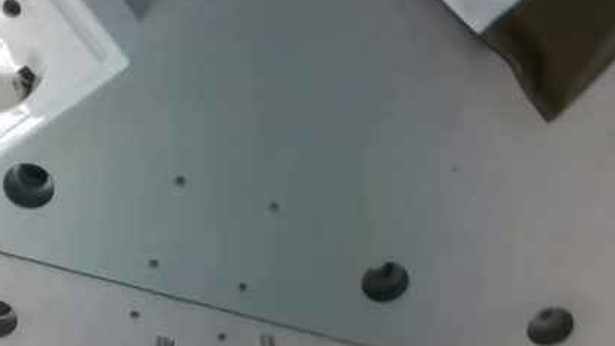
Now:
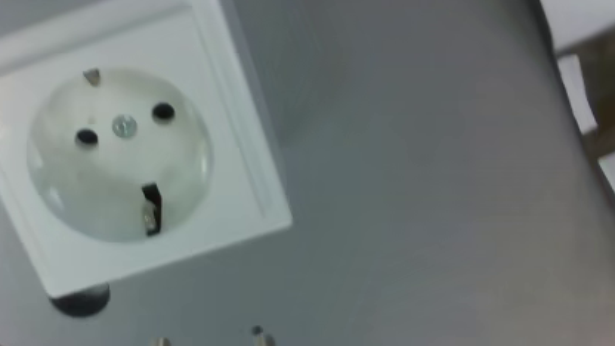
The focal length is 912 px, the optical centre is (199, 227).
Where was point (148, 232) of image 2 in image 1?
[21, 98]
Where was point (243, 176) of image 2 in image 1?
[72, 33]
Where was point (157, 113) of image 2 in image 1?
[7, 9]
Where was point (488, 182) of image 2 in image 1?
[315, 1]
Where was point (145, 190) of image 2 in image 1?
[20, 72]
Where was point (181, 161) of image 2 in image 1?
[34, 40]
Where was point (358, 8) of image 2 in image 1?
out of view
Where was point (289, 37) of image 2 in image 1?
out of view
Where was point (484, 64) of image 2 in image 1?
out of view
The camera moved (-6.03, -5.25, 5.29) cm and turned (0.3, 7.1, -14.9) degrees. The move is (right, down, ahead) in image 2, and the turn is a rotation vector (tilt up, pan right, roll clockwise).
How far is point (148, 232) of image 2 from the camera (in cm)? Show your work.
In image 1: (21, 98)
Lens distortion: small
Corrected for the turn = (21, 98) rotated by (-0.3, -7.1, 14.9) degrees = (-58, 41)
Shift in x = -58 - 148 = -206 px
Pixels from centre = -58 - 199 = -257 px
Depth = (focal length * move right - pixels from centre * move ahead) / shift = (912 * (-6.03) - (-257) * 5.29) / (-206) = (-5499.36 - (-1359.53)) / (-206) = -4139.83 / (-206) = 20.1 cm
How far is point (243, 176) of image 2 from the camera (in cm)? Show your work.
In image 1: (72, 33)
Lens distortion: small
Corrected for the turn = (72, 33) rotated by (-0.3, -7.1, 14.9) degrees = (11, -8)
Shift in x = 11 - 243 = -232 px
Pixels from centre = 11 - 199 = -188 px
Depth = (focal length * move right - pixels from centre * move ahead) / shift = (912 * (-6.03) - (-188) * 5.29) / (-232) = (-5499.36 - (-994.52)) / (-232) = -4504.84 / (-232) = 19.4 cm
